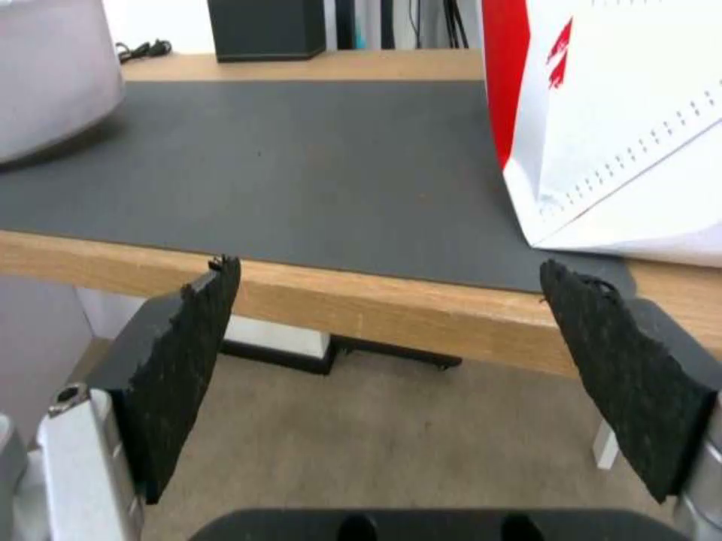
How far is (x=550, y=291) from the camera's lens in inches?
4.80

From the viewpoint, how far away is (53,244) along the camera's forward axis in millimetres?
281

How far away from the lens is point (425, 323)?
0.708ft

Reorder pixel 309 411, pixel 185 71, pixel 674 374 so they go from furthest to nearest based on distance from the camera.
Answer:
pixel 309 411 > pixel 185 71 > pixel 674 374

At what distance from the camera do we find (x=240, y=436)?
3.606 ft

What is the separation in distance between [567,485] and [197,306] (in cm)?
109.3

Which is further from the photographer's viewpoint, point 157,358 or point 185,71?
point 185,71

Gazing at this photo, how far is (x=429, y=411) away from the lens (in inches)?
43.65

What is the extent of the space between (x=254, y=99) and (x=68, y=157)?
0.728 ft

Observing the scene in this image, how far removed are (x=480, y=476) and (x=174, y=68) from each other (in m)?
1.025

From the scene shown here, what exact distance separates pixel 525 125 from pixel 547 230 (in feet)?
0.158

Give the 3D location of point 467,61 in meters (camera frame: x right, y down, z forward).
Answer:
(0.185, -0.278, 0.644)

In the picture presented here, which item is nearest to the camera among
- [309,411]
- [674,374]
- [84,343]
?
[674,374]

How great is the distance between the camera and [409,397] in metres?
1.152

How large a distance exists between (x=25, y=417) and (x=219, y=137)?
3.974ft

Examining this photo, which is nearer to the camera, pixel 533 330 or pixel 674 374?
pixel 674 374

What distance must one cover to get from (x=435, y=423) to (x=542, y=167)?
3.151ft

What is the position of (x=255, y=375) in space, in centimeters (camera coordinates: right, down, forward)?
(-36.5, 26.5, 125.1)

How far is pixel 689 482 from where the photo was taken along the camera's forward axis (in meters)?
0.075

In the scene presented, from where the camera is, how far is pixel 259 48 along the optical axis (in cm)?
73.3

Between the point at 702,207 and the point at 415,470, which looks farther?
the point at 415,470

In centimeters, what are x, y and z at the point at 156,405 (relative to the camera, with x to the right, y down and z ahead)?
(-4.7, 2.3, 8.3)

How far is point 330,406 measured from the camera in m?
1.151
